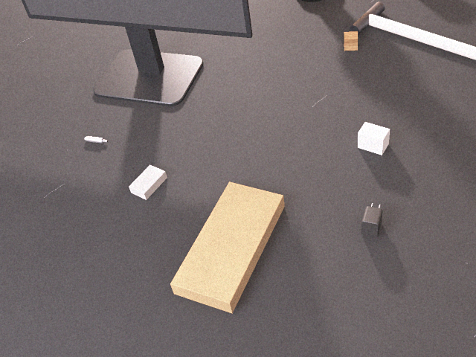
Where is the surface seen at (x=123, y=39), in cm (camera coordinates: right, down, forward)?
(-28.3, -34.6, 151.7)

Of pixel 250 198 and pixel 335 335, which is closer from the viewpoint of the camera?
pixel 335 335

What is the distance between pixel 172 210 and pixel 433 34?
69.5 centimetres

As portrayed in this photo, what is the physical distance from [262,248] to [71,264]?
33.5 centimetres

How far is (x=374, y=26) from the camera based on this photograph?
141.1cm

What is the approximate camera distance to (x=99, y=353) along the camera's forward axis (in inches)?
37.12

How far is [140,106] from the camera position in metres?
1.332

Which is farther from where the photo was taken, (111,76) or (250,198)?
(111,76)

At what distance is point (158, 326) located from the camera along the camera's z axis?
3.157 feet

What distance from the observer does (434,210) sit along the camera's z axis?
3.431 feet

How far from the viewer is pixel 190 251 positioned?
1.014m

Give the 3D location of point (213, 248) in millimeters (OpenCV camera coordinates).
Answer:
(-40, 116, 1011)

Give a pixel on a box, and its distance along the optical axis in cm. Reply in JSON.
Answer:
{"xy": [228, 247], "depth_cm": 100.9}

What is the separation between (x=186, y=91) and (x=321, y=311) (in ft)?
1.989

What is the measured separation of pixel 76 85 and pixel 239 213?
1.928ft

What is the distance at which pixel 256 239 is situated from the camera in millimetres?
1013

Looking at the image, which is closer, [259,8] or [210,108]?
[210,108]

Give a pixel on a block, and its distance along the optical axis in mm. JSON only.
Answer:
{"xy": [373, 138], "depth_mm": 1127}

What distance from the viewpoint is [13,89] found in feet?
4.700
